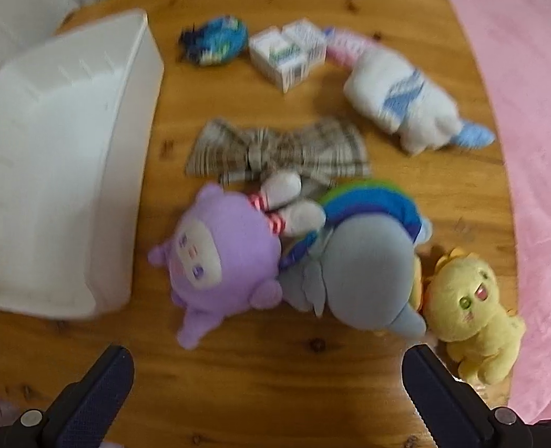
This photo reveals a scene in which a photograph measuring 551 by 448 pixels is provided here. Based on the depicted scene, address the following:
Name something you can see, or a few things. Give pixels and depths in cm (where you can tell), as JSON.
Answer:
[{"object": "wooden table", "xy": [242, 403], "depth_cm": 25.6}, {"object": "purple plush", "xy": [220, 262]}, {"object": "yellow plush", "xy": [474, 314], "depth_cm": 21.2}, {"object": "rainbow mane", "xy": [375, 201]}, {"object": "white-and-blue plush", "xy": [400, 98]}, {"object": "plaid bow", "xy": [275, 150]}]

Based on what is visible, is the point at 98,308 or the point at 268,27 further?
the point at 268,27

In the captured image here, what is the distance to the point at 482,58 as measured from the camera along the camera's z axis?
0.541 m

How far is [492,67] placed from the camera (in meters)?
0.536

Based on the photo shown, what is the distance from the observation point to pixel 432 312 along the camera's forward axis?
0.231 meters

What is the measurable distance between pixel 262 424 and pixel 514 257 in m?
0.307

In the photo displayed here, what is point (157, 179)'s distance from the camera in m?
0.315

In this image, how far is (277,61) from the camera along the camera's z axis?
12.28 inches

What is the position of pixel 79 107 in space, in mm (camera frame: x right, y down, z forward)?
(-260, -164, 358)

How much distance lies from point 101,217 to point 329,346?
0.222m

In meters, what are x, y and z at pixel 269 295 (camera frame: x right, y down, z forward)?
(-0.004, 0.050, 0.225)

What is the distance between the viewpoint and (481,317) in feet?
0.694

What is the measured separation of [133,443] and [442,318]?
0.302 meters

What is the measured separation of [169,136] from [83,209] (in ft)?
0.418

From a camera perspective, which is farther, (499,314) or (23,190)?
(23,190)

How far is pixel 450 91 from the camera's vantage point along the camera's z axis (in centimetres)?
34.1

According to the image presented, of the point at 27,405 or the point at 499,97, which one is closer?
the point at 27,405

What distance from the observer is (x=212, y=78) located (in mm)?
354
